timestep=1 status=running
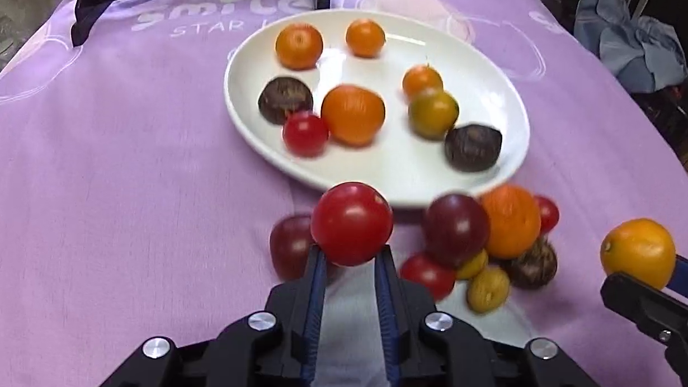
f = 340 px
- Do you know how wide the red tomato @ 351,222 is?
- 3cm
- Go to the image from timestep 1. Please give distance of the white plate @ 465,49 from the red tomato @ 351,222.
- 29cm
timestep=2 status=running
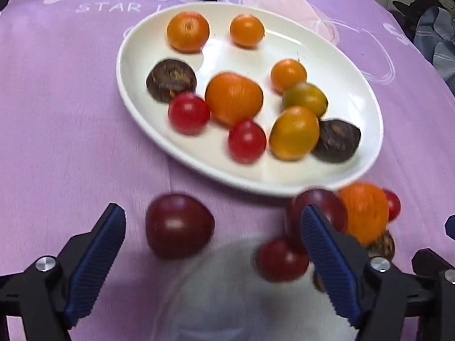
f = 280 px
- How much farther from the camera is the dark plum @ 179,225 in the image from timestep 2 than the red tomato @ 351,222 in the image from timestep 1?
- 4cm
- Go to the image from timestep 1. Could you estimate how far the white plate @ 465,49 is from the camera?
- 33cm
